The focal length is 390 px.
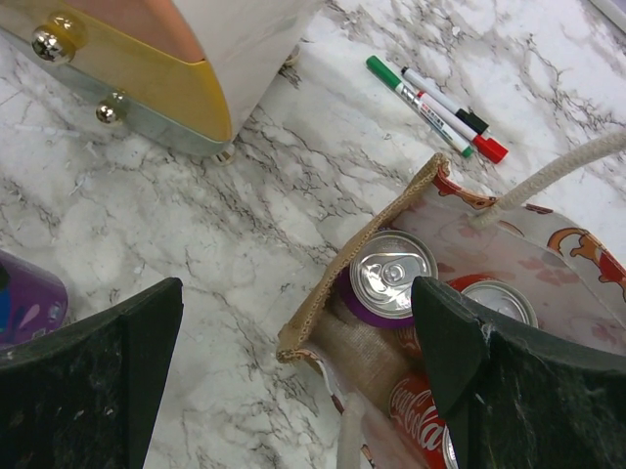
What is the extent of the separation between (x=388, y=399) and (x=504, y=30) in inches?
15.72

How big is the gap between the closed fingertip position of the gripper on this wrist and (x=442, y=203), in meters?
0.109

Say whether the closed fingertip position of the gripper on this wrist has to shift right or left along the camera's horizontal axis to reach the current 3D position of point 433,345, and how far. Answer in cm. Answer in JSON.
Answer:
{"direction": "right", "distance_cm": 4.5}

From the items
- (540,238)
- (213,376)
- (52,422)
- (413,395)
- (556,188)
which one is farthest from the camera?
(556,188)

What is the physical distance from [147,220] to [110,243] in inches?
1.51

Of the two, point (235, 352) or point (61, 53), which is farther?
point (235, 352)

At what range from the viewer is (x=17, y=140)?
0.364 metres

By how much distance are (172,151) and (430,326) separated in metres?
0.317

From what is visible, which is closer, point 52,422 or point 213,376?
point 52,422

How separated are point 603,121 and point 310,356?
16.06 inches

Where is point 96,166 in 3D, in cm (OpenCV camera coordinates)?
(-20.6, -6.6, 36.1)

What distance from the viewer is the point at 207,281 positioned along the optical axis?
1.115 feet

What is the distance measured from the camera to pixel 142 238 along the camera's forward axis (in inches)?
13.65

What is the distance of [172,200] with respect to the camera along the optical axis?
356 millimetres

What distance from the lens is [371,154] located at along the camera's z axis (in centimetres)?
37.4

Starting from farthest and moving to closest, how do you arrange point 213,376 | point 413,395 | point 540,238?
1. point 213,376
2. point 413,395
3. point 540,238

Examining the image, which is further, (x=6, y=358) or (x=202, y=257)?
(x=202, y=257)

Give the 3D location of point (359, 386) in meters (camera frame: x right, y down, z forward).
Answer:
(0.037, 0.126, 0.321)

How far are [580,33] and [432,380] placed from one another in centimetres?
47.2

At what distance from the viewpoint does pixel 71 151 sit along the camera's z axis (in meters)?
0.363

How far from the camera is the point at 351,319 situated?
33.2 centimetres

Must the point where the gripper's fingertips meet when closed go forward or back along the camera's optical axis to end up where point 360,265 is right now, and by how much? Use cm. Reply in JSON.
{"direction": "forward", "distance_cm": 7.9}

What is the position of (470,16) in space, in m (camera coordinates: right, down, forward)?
(0.171, -0.241, 0.417)

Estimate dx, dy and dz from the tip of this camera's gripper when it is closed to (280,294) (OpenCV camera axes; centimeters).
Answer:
(-2.4, 3.3, 19.1)

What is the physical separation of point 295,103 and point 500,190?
0.713 ft

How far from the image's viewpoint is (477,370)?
0.302 ft

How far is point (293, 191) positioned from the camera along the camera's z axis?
0.362 metres
